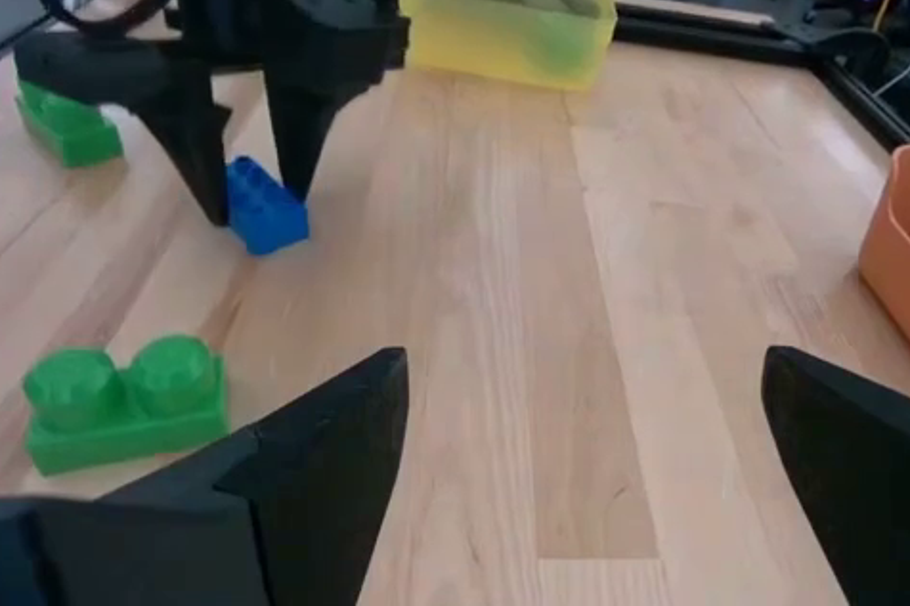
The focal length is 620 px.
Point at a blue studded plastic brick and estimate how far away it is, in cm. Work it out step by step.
Location: (268, 220)
Opposite edges: (231, 228), (283, 189)
Apparent size = sqrt((283 - 231)**2 + (228 - 189)**2) = 65 px
Physical size ~ 3.4 cm
Depth = focal length * physical size / apparent size = 620 * 3.4 / 65 = 32.4 cm
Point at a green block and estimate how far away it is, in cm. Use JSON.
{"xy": [115, 413], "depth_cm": 22.1}
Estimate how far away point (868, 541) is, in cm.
7.9
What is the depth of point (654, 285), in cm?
35.9
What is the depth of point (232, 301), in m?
0.298
